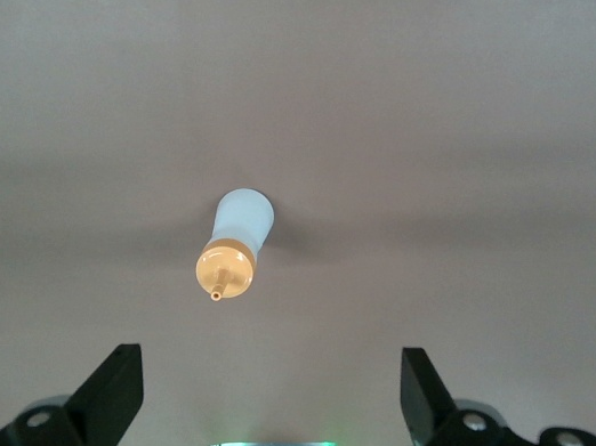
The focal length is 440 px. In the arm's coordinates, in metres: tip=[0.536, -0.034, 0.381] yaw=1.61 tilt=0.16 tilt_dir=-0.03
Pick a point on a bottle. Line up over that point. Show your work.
Bottle: pixel (244, 217)
Where the gripper would land: (295, 157)
Offset right in the picture: about -0.053 m
Offset up in the picture: about -0.050 m
Picture right, in the arm's axes = (cos(yaw), sin(yaw)) = (cos(1.61), sin(1.61)) = (-0.039, 0.999)
Picture up, in the arm's axes = (-sin(yaw), cos(yaw)) = (-0.999, -0.039)
Move = offset right * picture right + offset up * picture up = -0.053 * (-0.039, 0.999) + (-0.050) * (-0.999, -0.039) = (0.052, -0.051) m
New position = tip + move = (0.536, -0.034) + (0.052, -0.051) = (0.588, -0.085) m
Distance to move = sqrt(0.052^2 + (-0.051)^2) = 0.073 m
Lined up to begin with (within 0.02 m)? 0.073 >= 0.02, so no
